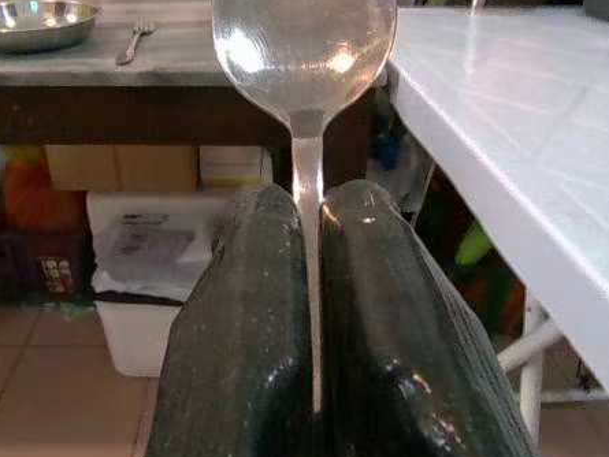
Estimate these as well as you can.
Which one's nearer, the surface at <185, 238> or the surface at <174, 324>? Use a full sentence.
Of the surface at <174, 324> and the surface at <185, 238>, the one nearer the lens is the surface at <174, 324>.
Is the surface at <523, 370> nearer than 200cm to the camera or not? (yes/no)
yes
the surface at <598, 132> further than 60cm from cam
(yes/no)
no
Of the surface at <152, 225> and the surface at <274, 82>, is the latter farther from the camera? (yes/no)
no
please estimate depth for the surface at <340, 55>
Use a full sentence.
In this image, the depth of the surface at <340, 55> is roughly 11.9cm.
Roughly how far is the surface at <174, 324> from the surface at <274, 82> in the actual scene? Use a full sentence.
The vector from the surface at <174, 324> to the surface at <274, 82> has a length of 6.9cm.
